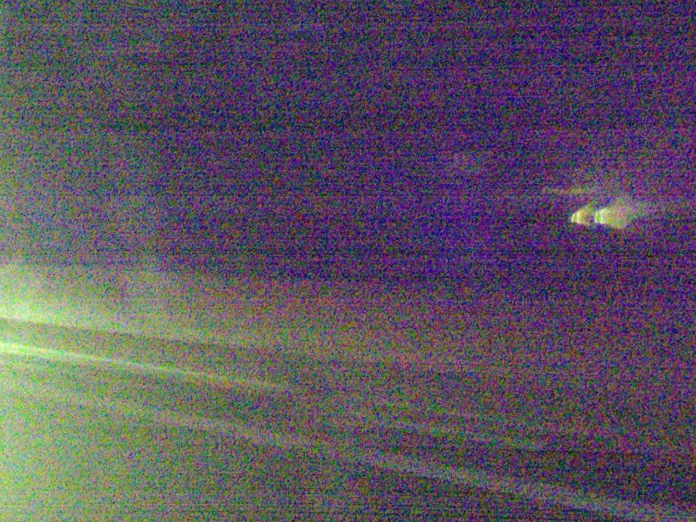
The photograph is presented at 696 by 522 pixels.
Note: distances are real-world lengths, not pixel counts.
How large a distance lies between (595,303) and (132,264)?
4848 millimetres

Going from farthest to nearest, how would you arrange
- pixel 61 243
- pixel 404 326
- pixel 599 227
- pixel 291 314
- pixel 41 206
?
pixel 41 206, pixel 61 243, pixel 599 227, pixel 291 314, pixel 404 326

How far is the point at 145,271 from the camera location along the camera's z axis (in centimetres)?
804

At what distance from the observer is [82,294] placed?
8.39 meters

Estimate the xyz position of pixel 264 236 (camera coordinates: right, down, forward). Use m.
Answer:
(-0.93, -0.25, 9.35)

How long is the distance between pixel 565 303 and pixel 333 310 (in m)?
1.78

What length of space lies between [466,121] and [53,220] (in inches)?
1489

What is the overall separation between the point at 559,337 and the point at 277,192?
4.60m

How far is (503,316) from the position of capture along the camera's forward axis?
20.5ft

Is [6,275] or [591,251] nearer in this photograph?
[591,251]

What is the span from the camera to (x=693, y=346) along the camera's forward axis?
5.65 m

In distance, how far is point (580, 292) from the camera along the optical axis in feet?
19.6

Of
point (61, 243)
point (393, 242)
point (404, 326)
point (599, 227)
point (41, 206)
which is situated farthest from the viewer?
point (41, 206)

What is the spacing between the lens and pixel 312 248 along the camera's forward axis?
8.73 m

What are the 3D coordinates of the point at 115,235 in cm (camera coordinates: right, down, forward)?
(-289, -30, 1028)

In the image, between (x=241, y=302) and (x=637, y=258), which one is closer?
(x=637, y=258)

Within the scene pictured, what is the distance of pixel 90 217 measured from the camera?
36.5ft

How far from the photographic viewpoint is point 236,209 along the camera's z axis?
10.2 m

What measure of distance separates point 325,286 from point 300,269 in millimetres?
746

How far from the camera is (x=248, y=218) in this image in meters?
10.1

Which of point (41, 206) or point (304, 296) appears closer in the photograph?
point (304, 296)

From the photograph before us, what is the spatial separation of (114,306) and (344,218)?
2.72 metres

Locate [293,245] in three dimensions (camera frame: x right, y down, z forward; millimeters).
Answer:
(-567, -155, 8760)
